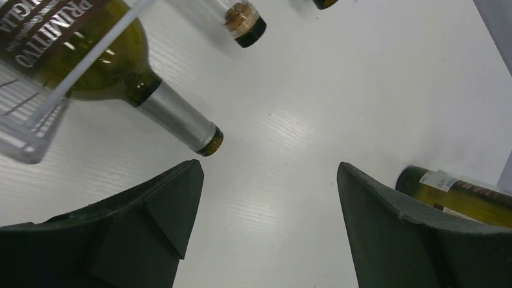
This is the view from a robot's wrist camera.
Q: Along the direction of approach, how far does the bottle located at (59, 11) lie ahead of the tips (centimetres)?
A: I'd say 5.5 centimetres.
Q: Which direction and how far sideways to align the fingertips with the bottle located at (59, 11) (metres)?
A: It's 0.106 metres to the left.
